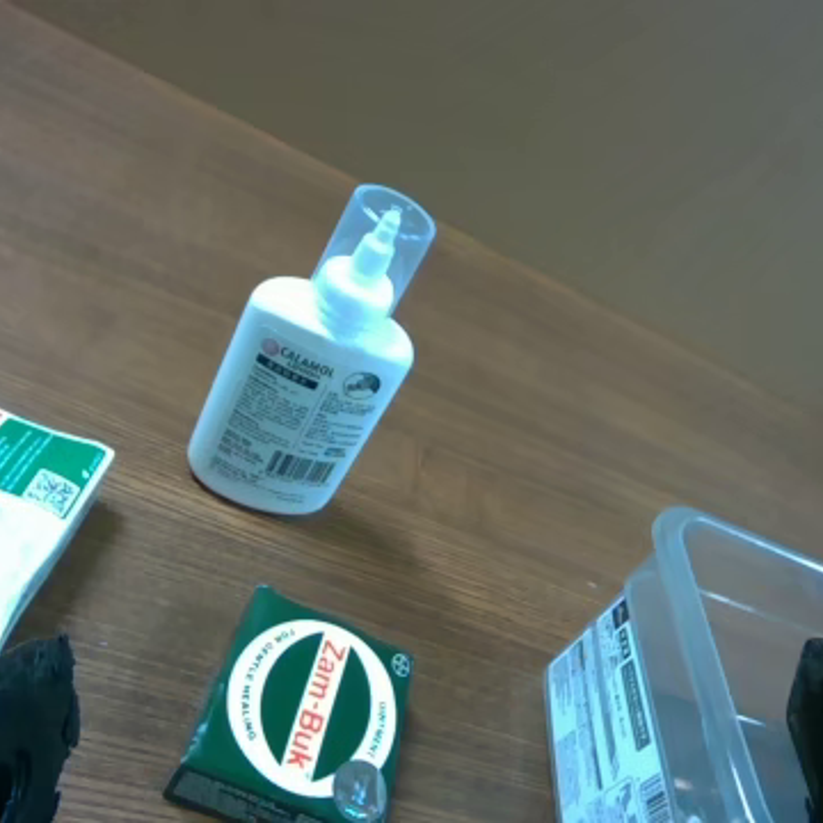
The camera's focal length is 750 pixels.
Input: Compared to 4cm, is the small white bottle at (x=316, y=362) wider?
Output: Yep.
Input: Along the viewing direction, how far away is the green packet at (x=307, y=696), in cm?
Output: The camera is 23.2cm from the green packet at (x=307, y=696).
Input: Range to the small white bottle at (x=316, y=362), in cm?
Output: Somewhere near 25.9cm.
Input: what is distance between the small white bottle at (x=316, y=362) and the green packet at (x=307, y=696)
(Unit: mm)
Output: About 110mm apart.
